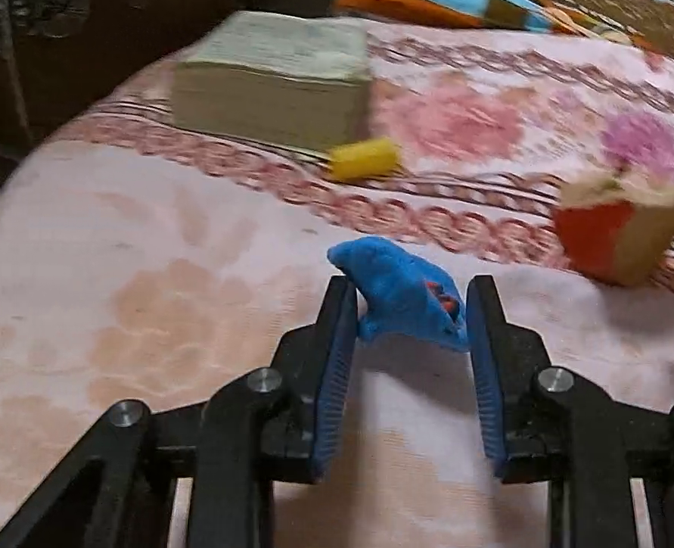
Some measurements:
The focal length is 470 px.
**Determine the distance from the crumpled blue scrap at (405, 296) to the pink floral bedspread at (172, 377). Answer in centimetres.**
7.1 cm

**Is the crumpled blue scrap at (405, 296) in excess of 20 cm from the lens? Answer yes or no.**
No

**Which of the pink floral bedspread at (172, 377) and the spot at (380, 78) is at the front, depth-wise?**
The pink floral bedspread at (172, 377)

**How far off is the spot at (87, 56) from the spot at (144, 148) (centimetres)?**
60.9 cm

**What's the range from the camera to the spot at (302, 1) (centimetres)?**
153.2 cm

**Depth ordering question: the spot at (402, 222) in front of the spot at (87, 56) relative to the camera? Answer yes or no.**
Yes

